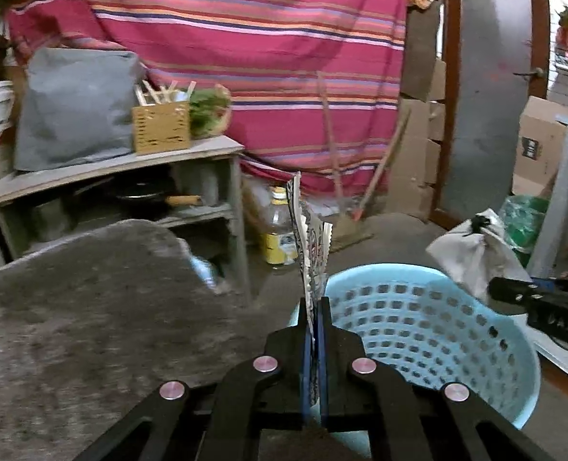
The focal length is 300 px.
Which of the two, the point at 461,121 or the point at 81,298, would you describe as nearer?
the point at 81,298

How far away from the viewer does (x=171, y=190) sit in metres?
0.820

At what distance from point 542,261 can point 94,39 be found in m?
1.612

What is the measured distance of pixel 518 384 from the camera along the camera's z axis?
0.633 feet

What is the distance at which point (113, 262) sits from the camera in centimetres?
35.6

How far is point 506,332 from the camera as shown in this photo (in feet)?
0.807

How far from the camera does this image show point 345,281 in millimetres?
328

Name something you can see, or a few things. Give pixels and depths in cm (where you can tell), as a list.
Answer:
- worktop (73, 312): 27.0 cm
- flat printed packet (311, 235)

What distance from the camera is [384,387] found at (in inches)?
2.63

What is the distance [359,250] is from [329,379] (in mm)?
1319

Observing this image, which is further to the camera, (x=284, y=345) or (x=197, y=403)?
(x=284, y=345)

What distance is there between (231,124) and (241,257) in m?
0.558

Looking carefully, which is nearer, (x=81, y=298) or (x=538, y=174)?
(x=81, y=298)

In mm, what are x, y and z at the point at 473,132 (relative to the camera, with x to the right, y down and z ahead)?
(953, -510, 1230)

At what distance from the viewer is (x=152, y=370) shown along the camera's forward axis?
0.217 metres

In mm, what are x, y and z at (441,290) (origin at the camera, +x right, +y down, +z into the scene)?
(194, 75, 328)

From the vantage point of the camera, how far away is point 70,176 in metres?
0.609

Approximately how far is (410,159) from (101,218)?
1.552m
